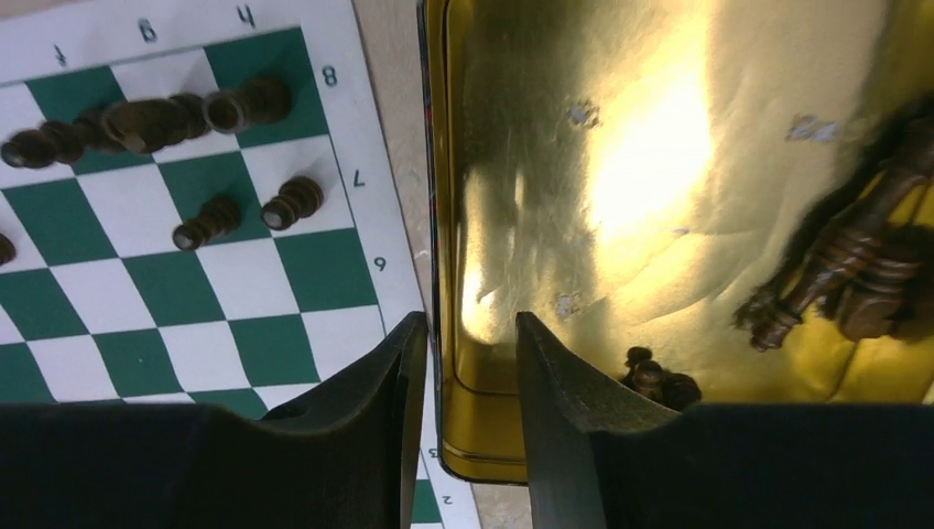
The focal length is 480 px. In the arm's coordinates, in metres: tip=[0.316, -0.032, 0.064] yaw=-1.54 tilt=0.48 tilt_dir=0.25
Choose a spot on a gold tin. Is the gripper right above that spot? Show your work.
Gold tin: pixel (627, 190)
Going straight down, the gripper lands at: (485, 259)
Gap right in the picture ≈ 0.052 m
Gap up in the picture ≈ 0.030 m
Picture right, in the arm's axes = (cos(yaw), sin(yaw)) = (cos(-1.54), sin(-1.54)) = (0.031, -1.000)
Picture up, in the arm's axes = (-sin(yaw), cos(yaw)) = (1.000, 0.031)
Move = gap right × picture right + gap up × picture up = 0.052 × (0.031, -1.000) + 0.030 × (1.000, 0.031) = (0.032, -0.051) m
New position = tip + move = (0.316, -0.032) + (0.032, -0.051) = (0.348, -0.083) m
Length of the move = √(0.032² + (-0.051)²) = 0.060 m
Lined up (within 0.02 m)? 0.060 ≥ 0.02, so no
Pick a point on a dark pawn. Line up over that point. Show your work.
Dark pawn: pixel (215, 220)
Going straight down, the gripper lands at: (485, 259)
Gap right in the picture ≈ -0.105 m
Gap up in the picture ≈ 0.017 m
Picture right, in the arm's axes = (cos(yaw), sin(yaw)) = (cos(-1.54), sin(-1.54)) = (0.031, -1.000)
Picture up, in the arm's axes = (-sin(yaw), cos(yaw)) = (1.000, 0.031)
Move = gap right × picture right + gap up × picture up = -0.105 × (0.031, -1.000) + 0.017 × (1.000, 0.031) = (0.014, 0.106) m
New position = tip + move = (0.316, -0.032) + (0.014, 0.106) = (0.330, 0.074) m
Length of the move = √(0.014² + 0.106²) = 0.107 m
Lined up before moving (within 0.02 m)? 0.107 ≥ 0.02, so no
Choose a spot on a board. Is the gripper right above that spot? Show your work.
Board: pixel (141, 322)
Going straight down, the gripper lands at: (485, 259)
Gap right in the picture ≈ -0.163 m
Gap up in the picture ≈ -0.039 m
Picture right, in the arm's axes = (cos(yaw), sin(yaw)) = (cos(-1.54), sin(-1.54)) = (0.031, -1.000)
Picture up, in the arm's axes = (-sin(yaw), cos(yaw)) = (1.000, 0.031)
Move = gap right × picture right + gap up × picture up = -0.163 × (0.031, -1.000) + (-0.039) × (1.000, 0.031) = (-0.044, 0.162) m
New position = tip + move = (0.316, -0.032) + (-0.044, 0.162) = (0.272, 0.130) m
Length of the move = √((-0.044)² + 0.162²) = 0.168 m
Lined up (within 0.02 m)? 0.168 ≥ 0.02, so no
